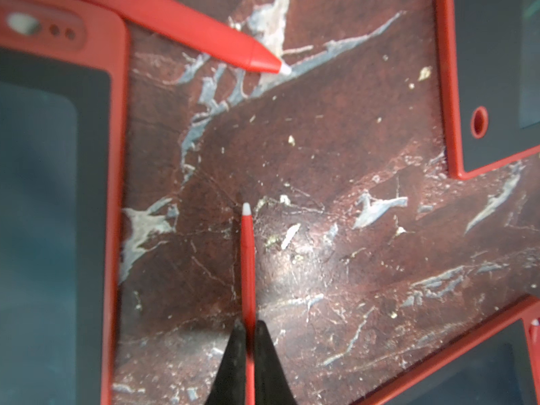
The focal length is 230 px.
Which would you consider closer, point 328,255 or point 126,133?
point 126,133

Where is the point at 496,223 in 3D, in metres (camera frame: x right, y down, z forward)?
(0.107, 0.009, 0.120)

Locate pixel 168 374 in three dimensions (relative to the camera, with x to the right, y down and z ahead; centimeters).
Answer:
(-4.5, 7.0, 9.6)

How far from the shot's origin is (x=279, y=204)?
90mm

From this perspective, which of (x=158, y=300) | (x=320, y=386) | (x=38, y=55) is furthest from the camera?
(x=320, y=386)

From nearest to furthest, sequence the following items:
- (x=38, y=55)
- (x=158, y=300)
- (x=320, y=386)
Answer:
(x=38, y=55) < (x=158, y=300) < (x=320, y=386)

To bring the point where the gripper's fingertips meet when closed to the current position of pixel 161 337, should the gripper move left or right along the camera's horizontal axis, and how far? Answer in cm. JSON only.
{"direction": "left", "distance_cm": 3.6}

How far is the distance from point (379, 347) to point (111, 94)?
15.4 cm

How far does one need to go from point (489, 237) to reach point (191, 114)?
0.146 m

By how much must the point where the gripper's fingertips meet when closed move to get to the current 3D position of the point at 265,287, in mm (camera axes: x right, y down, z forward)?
(7, -16, 2)

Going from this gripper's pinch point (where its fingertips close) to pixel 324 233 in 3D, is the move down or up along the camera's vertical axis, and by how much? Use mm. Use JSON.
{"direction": "up", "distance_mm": 38}

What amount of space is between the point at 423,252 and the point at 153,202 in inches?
4.72

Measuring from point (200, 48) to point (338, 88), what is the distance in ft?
0.162

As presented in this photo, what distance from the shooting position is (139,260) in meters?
0.082

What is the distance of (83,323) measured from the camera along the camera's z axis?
0.257 feet

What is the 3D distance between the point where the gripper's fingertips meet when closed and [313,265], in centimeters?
3.7

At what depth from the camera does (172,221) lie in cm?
8.1

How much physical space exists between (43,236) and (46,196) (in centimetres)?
1.3

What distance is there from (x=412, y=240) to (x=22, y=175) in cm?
15.1

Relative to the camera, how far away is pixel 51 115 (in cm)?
6.2

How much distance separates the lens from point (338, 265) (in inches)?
4.08

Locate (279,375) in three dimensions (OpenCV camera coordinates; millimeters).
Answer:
(2, 47, 67)

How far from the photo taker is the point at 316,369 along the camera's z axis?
115 millimetres

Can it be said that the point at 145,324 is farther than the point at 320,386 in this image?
No

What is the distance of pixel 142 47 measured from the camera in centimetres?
6.7

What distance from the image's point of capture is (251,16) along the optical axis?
7.3cm

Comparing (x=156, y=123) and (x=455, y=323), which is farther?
(x=455, y=323)
